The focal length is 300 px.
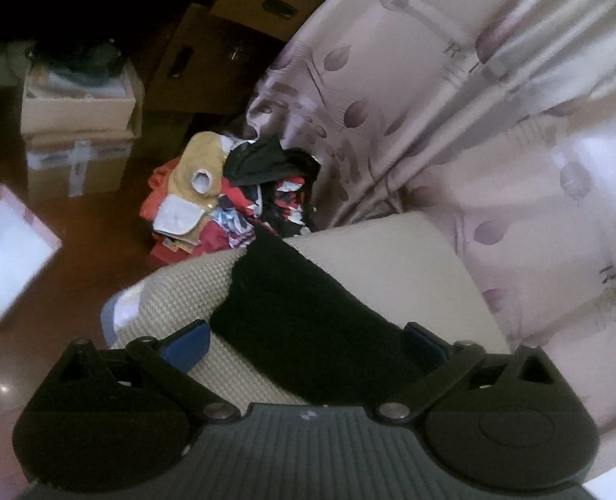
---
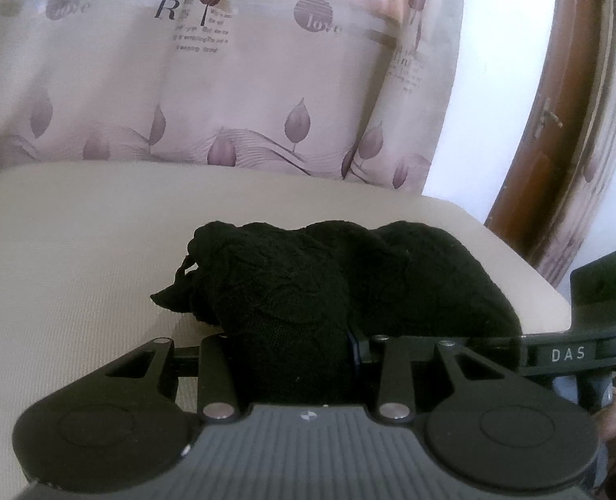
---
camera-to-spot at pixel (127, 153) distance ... 19.1 inches.
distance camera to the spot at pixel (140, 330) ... 8.5 inches.
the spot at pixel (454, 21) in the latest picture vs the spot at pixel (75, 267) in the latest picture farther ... The spot at pixel (454, 21) in the latest picture.
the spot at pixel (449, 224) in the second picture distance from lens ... 25.3 inches.
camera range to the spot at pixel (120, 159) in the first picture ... 25.4 inches.
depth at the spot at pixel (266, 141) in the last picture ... 22.9 inches.
